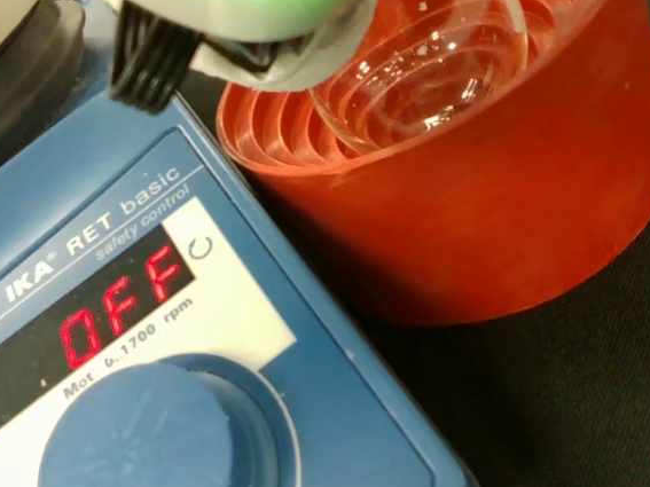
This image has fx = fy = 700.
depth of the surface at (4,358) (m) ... 0.132
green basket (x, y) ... not visible
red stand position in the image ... (498,201)
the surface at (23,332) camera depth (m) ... 0.134
